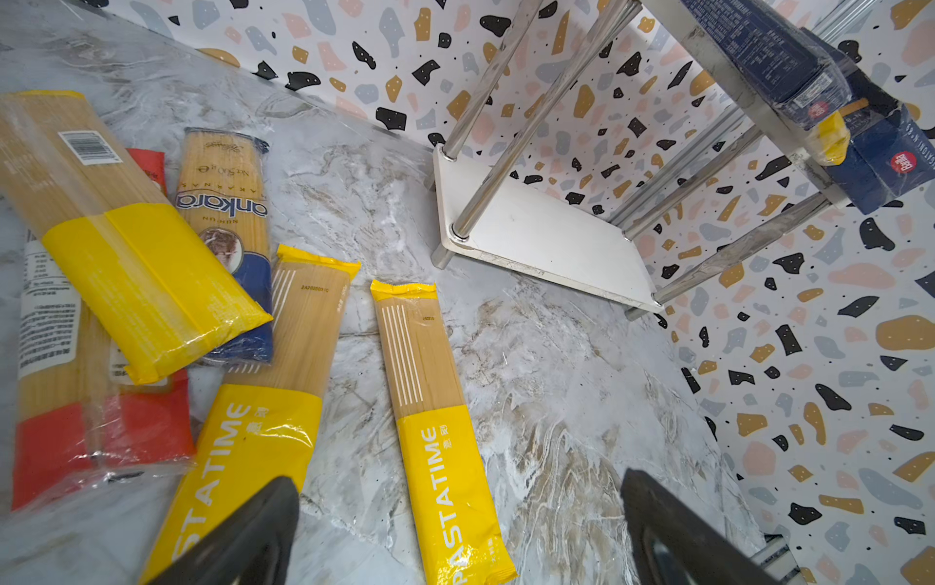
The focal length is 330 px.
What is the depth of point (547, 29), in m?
0.539
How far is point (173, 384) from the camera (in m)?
0.256
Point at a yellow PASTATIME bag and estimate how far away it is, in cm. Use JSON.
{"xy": [465, 555], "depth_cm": 29.2}
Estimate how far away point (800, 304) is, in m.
0.618
